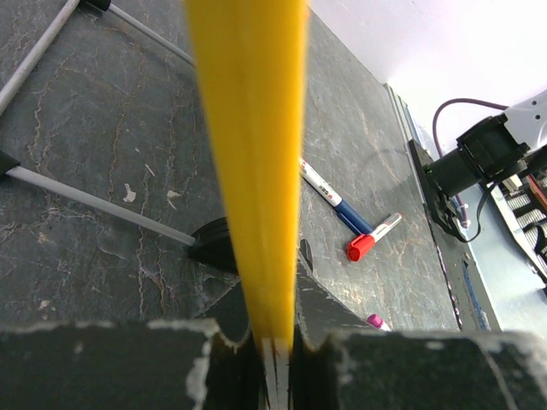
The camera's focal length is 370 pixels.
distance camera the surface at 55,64 0.193 m
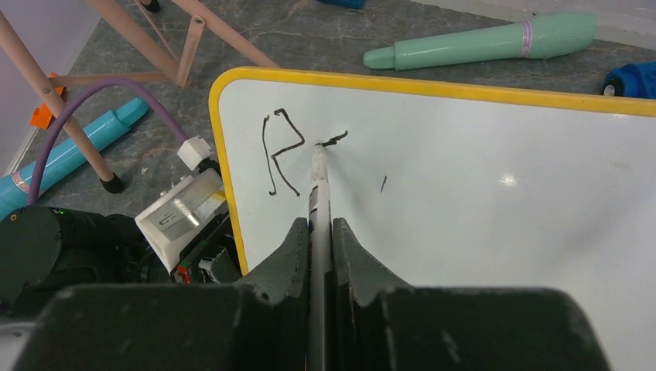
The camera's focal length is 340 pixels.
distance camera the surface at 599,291 0.180 m
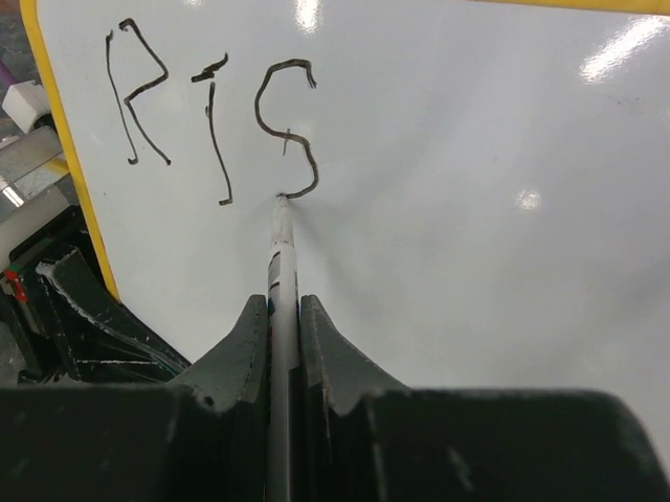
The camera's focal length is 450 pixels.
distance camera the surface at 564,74 0.136 m
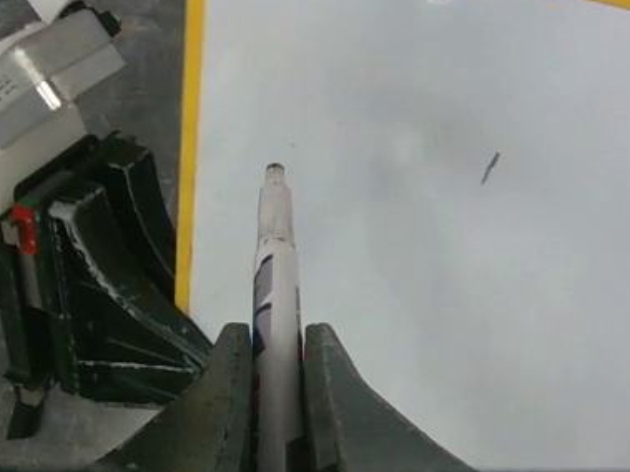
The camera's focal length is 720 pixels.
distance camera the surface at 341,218 0.252 m
